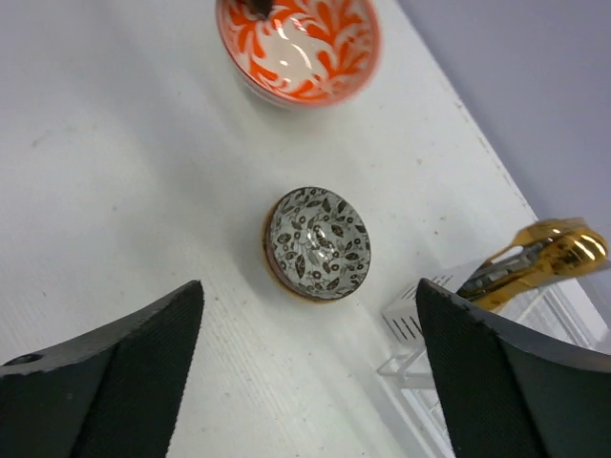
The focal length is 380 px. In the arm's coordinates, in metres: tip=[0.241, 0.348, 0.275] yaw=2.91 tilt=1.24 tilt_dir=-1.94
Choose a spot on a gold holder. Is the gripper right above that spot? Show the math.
Gold holder: pixel (544, 256)
Going straight down, the gripper lands at: (217, 332)
Error right in the image ≈ 0.273 m
Error up in the image ≈ 0.064 m
Image right, in the arm's axes = (cos(yaw), sin(yaw)) = (cos(2.91), sin(2.91)) = (-0.973, 0.230)
Image up, in the arm's axes = (-sin(yaw), cos(yaw)) = (-0.230, -0.973)
Move = error right · image right + error up · image up = 0.273 · (-0.973, 0.230) + 0.064 · (-0.230, -0.973) = (-0.280, 0.001) m
New position = tip + move = (0.241, 0.348) + (-0.280, 0.001) = (-0.039, 0.349) m
Length of the move = √((-0.280)² + 0.001²) = 0.280 m
Lined up (within 0.02 m)? 0.280 ≥ 0.02, so no
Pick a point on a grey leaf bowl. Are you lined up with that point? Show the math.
Grey leaf bowl: pixel (318, 240)
Going straight down, the gripper lands at: (217, 332)
Error right in the image ≈ 0.101 m
Error up in the image ≈ 0.103 m
Image right, in the arm's axes = (cos(yaw), sin(yaw)) = (cos(2.91), sin(2.91)) = (-0.973, 0.230)
Image up, in the arm's axes = (-sin(yaw), cos(yaw)) = (-0.230, -0.973)
Move = error right · image right + error up · image up = 0.101 · (-0.973, 0.230) + 0.103 · (-0.230, -0.973) = (-0.122, -0.077) m
New position = tip + move = (0.241, 0.348) + (-0.122, -0.077) = (0.119, 0.271) m
Length of the move = √((-0.122)² + (-0.077)²) = 0.144 m
Lined up (within 0.02 m)? 0.144 ≥ 0.02, so no
